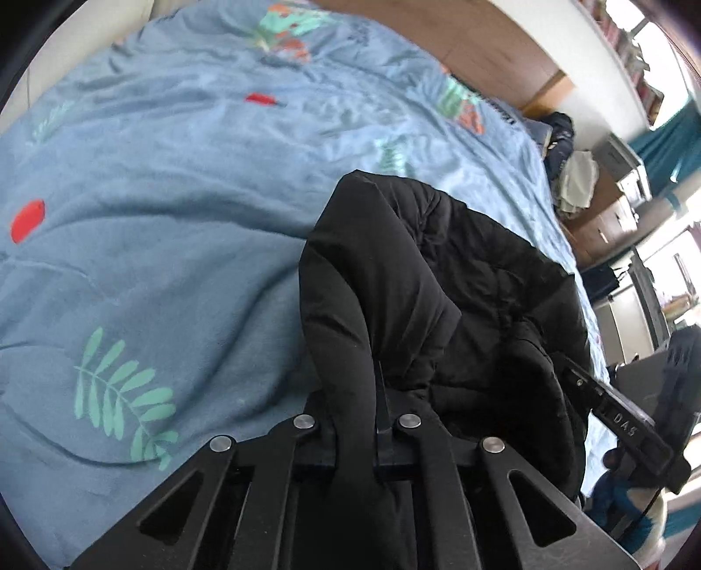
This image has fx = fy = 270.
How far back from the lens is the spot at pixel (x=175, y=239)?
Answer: roughly 15.1 centimeters
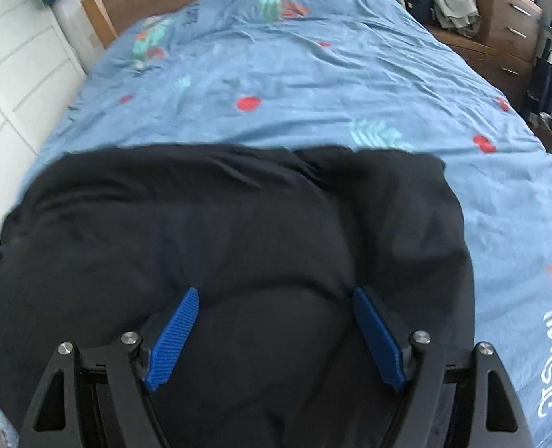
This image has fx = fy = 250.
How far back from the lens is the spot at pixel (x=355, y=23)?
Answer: roughly 52.6 centimeters
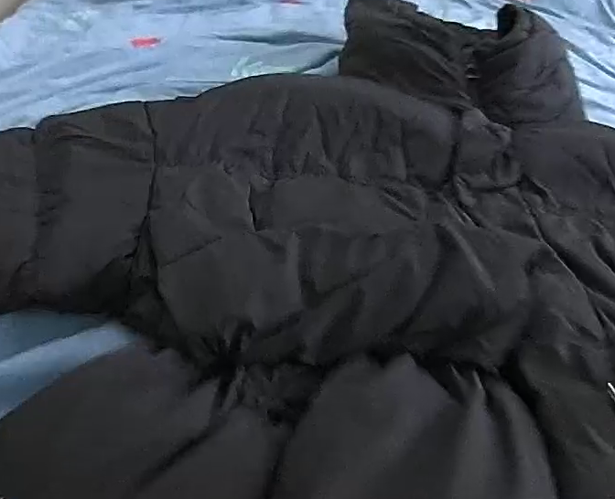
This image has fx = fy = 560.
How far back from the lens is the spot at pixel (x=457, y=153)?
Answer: roughly 41.1 centimeters
